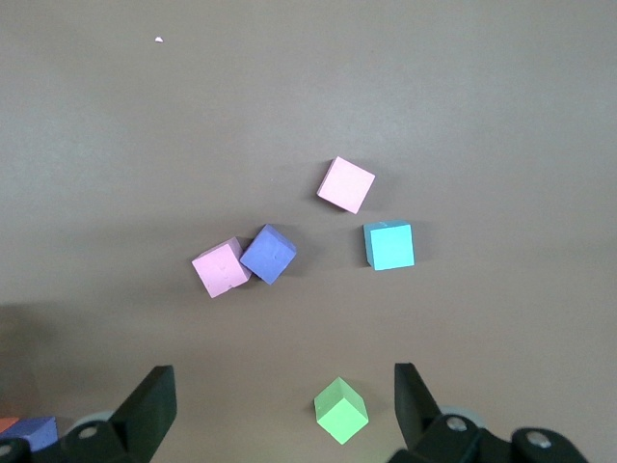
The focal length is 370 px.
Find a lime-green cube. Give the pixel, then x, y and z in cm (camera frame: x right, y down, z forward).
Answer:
(342, 411), at (5.0, 28.0, 58.2)

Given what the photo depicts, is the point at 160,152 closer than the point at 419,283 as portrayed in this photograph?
Yes

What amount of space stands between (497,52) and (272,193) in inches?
15.60

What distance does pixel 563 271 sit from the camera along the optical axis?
61.0cm

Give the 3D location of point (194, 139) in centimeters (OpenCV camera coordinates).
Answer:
(-17.5, -14.1, 56.0)

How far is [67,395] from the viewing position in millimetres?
627

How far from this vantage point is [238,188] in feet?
1.883

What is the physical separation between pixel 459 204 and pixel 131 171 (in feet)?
1.673

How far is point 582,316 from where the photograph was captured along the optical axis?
625 mm

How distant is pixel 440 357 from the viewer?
63.2 cm

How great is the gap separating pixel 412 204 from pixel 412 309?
6.86 inches

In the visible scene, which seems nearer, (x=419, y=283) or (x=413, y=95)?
(x=413, y=95)

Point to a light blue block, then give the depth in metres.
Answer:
(388, 245), 0.535 metres

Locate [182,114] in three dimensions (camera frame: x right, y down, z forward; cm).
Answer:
(-19.1, -17.7, 55.3)

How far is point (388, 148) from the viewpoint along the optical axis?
569mm

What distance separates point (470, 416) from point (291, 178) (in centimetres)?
51.9

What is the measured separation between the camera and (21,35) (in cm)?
52.9

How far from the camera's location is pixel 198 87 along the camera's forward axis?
547 mm

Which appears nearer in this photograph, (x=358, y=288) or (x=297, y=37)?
(x=297, y=37)
